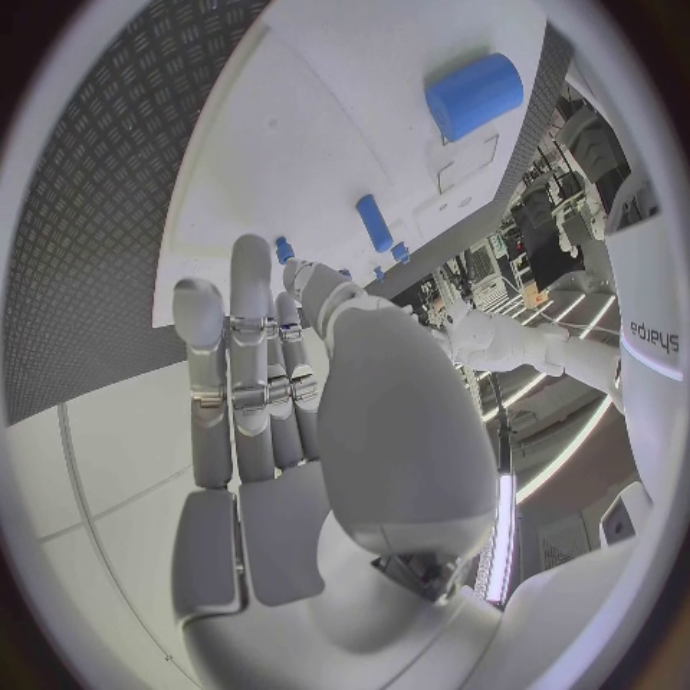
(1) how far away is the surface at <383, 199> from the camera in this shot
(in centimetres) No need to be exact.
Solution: ~16 cm
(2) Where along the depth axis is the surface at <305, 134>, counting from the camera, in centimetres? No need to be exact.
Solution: ~8 cm
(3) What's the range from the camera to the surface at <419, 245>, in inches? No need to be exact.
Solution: ~12 in
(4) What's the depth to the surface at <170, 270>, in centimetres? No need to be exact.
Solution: ~11 cm
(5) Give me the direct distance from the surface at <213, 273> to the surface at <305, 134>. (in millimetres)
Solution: ~119 mm
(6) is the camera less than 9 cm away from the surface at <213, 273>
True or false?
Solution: false
